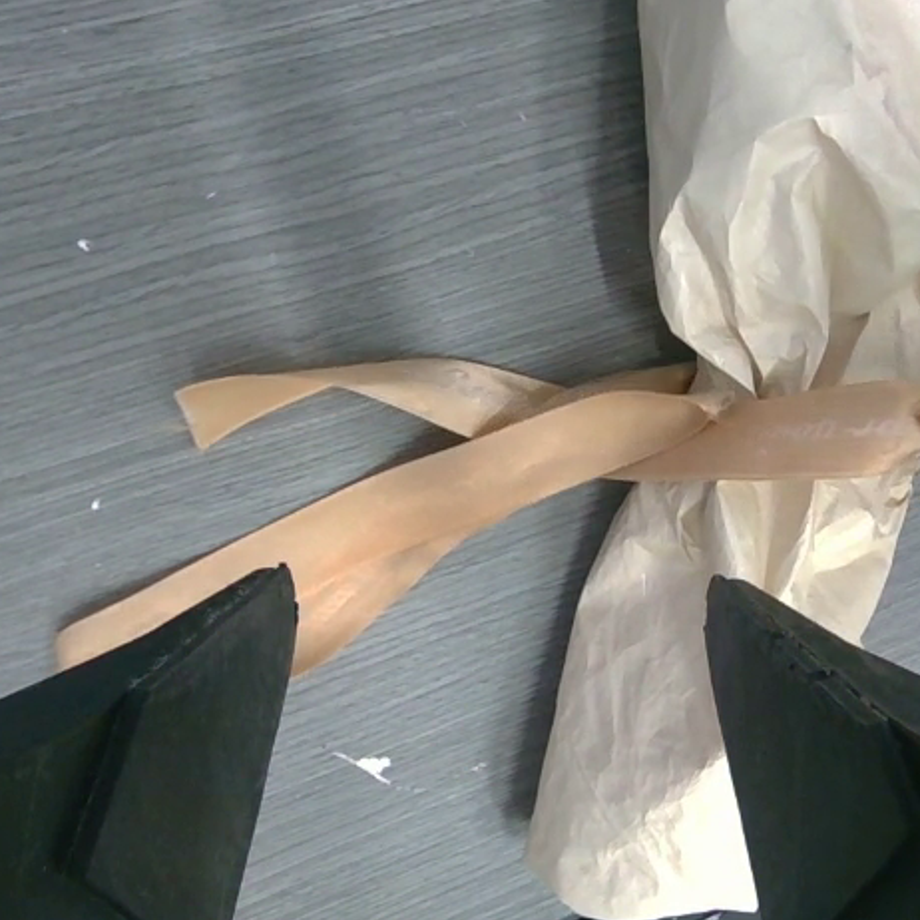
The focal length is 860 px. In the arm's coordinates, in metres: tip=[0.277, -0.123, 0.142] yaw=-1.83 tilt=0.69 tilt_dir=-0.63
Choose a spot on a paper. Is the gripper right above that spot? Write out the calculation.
Paper: pixel (889, 228)
Spot straight below the gripper: (380, 444)
Error right in the picture ≈ 0.122 m
Error up in the picture ≈ 0.063 m
Picture right, in the arm's axes = (cos(yaw), sin(yaw)) = (cos(-1.83), sin(-1.83)) = (-0.256, -0.967)
Picture up, in the arm's axes = (-sin(yaw), cos(yaw)) = (0.967, -0.256)
Move = error right × picture right + error up × picture up = 0.122 × (-0.256, -0.967) + 0.063 × (0.967, -0.256) = (0.030, -0.134) m
New position = tip + move = (0.277, -0.123) + (0.030, -0.134) = (0.307, -0.257) m
Length of the move = √(0.030² + (-0.134)²) = 0.137 m
Lined up (within 0.02 m)? 0.137 ≥ 0.02, so no
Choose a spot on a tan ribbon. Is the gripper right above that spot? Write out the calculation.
Tan ribbon: pixel (620, 427)
Spot straight below the gripper: (380, 444)
Error right in the picture ≈ 0.067 m
Error up in the picture ≈ 0.008 m
Picture right, in the arm's axes = (cos(yaw), sin(yaw)) = (cos(-1.83), sin(-1.83)) = (-0.256, -0.967)
Picture up, in the arm's axes = (-sin(yaw), cos(yaw)) = (0.967, -0.256)
Move = error right × picture right + error up × picture up = 0.067 × (-0.256, -0.967) + 0.008 × (0.967, -0.256) = (-0.009, -0.067) m
New position = tip + move = (0.277, -0.123) + (-0.009, -0.067) = (0.268, -0.190) m
Length of the move = √((-0.009)² + (-0.067)²) = 0.068 m
Lined up (within 0.02 m)? 0.068 ≥ 0.02, so no
